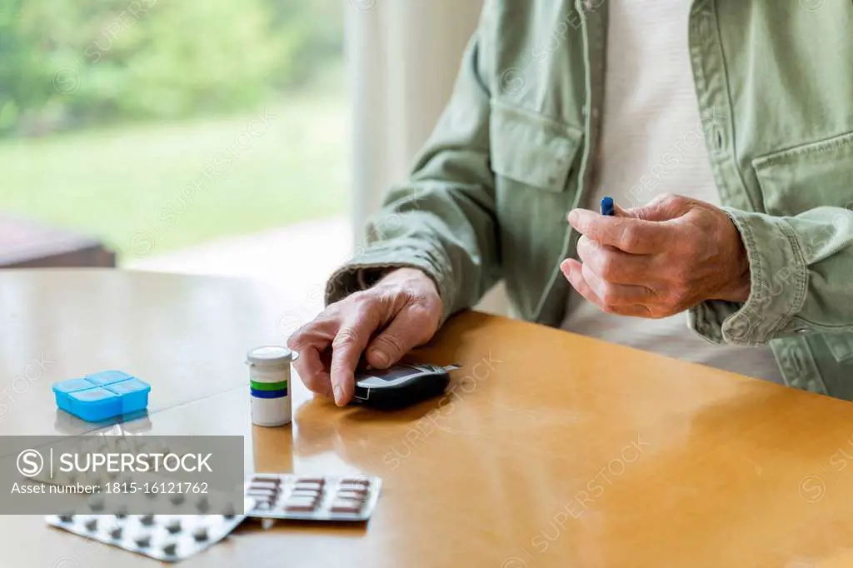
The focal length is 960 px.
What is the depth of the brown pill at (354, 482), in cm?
75.0
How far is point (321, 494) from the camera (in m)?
0.727
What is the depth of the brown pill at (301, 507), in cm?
71.0
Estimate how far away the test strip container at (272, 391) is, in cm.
87.4
